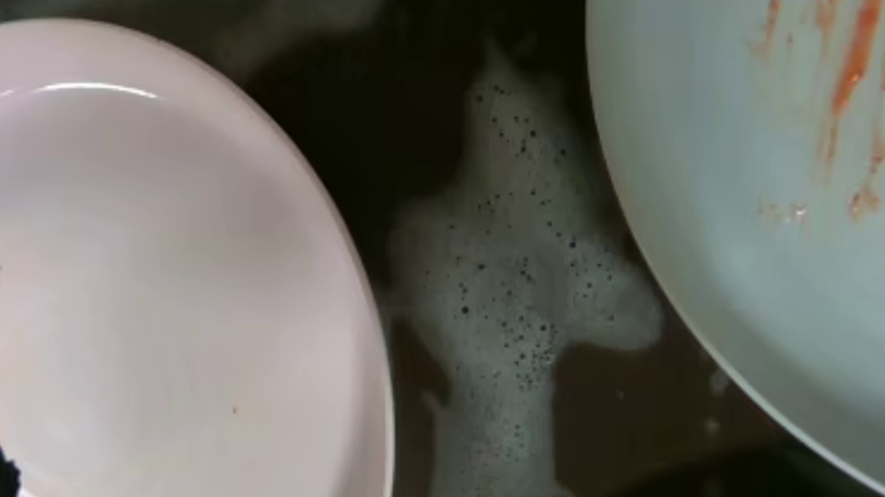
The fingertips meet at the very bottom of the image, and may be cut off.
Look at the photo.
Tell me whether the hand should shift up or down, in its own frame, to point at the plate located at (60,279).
down
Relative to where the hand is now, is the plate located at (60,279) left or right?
left
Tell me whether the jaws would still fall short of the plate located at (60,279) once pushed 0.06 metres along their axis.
yes
